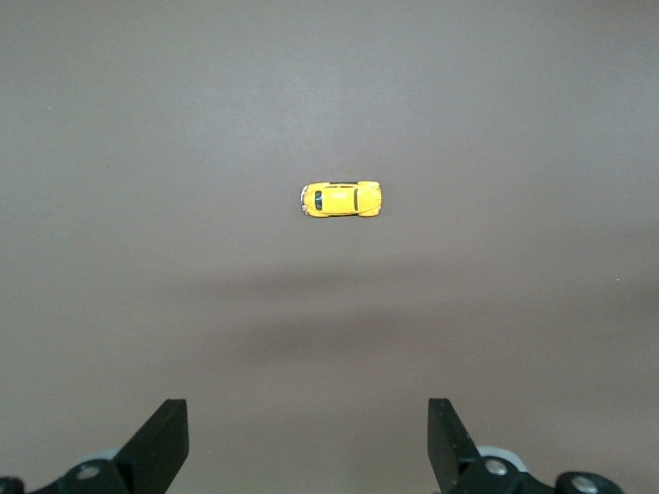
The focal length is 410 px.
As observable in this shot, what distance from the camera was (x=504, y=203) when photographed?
0.587 m

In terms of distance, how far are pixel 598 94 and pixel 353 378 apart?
1.776ft

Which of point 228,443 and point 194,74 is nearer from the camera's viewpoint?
point 194,74

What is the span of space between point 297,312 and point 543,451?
47.5cm

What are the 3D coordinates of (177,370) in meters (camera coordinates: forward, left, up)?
(0.606, 0.227, -0.184)

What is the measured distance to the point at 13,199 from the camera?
0.550 m

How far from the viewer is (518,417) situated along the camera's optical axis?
2.133 ft

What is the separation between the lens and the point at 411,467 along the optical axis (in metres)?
0.656

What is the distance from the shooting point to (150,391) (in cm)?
61.0

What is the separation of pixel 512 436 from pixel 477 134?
0.485 meters

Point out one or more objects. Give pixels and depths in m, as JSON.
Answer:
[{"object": "car", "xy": [340, 198], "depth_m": 0.543}]

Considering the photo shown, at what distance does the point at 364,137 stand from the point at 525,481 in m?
0.507

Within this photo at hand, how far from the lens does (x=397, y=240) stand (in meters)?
0.589

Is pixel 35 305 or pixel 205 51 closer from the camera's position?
pixel 205 51

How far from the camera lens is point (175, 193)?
560 mm

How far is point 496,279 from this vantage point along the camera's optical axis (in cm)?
60.7

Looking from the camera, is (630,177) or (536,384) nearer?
(630,177)

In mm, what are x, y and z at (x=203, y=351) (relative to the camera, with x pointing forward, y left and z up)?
(603, 186, -154)
